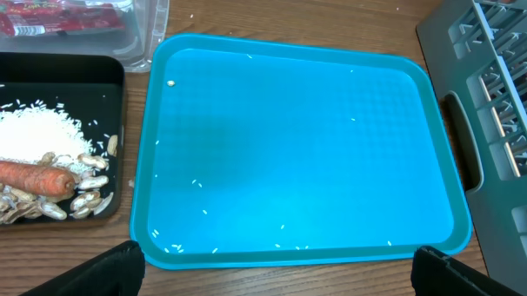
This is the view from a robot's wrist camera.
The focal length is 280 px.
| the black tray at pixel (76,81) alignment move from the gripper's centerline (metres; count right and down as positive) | -0.243, -0.007 |
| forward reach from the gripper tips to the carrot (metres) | 0.153 |
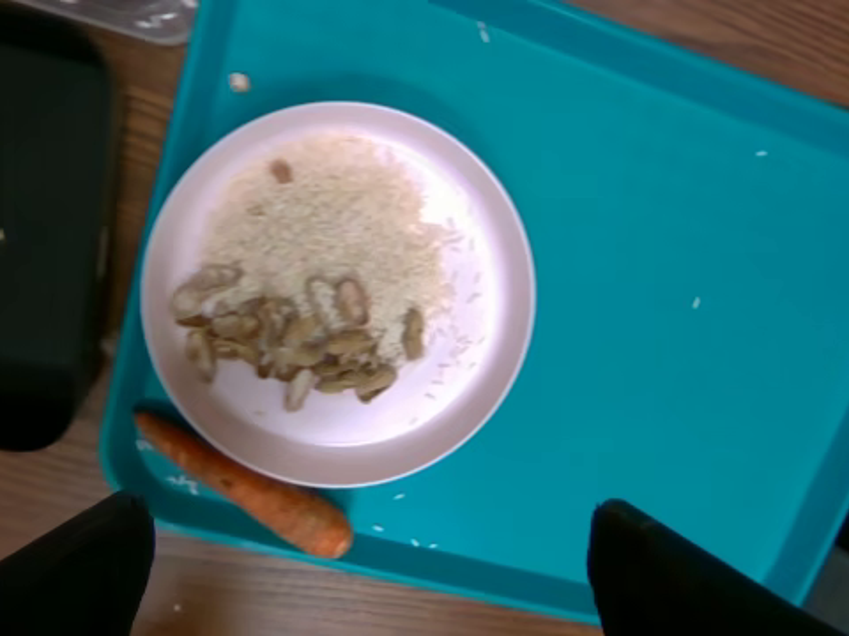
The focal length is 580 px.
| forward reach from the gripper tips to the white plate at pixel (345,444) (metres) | 0.175 |
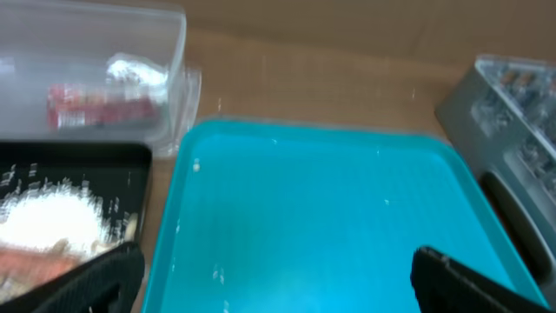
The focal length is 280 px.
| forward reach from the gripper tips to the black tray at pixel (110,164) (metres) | 0.228 |
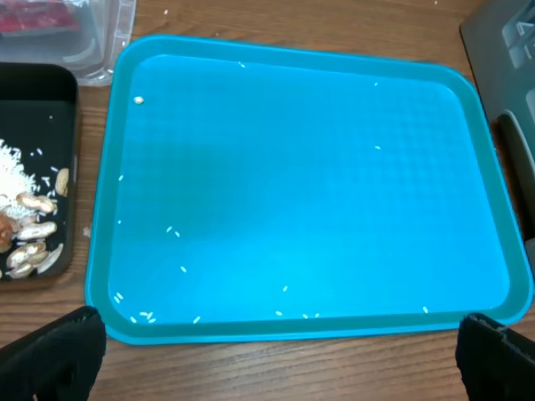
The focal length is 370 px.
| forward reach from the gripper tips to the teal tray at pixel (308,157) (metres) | 0.292 |
